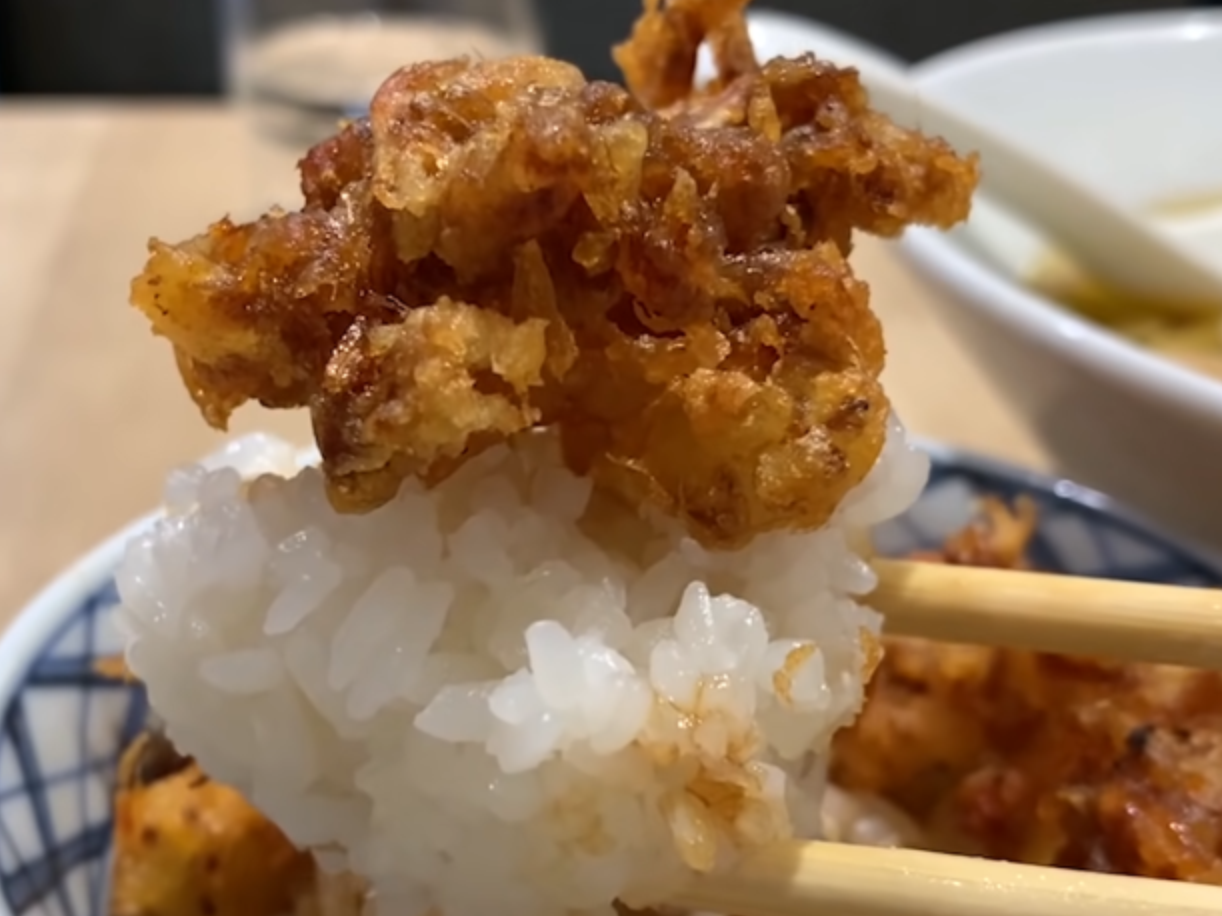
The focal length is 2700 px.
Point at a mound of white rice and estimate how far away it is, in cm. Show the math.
Pixel: (499, 681)
Edges: (131, 649), (855, 711)
Size in the image = √((855 - 131)² + (711 - 649)²) = 727 px
True size ≈ 4.8 cm
Depth = focal length · true size / size in the image = 2700 · 4.8 / 727 = 17.8 cm
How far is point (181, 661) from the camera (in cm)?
18.3
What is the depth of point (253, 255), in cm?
17.2
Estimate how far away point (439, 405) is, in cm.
16.6
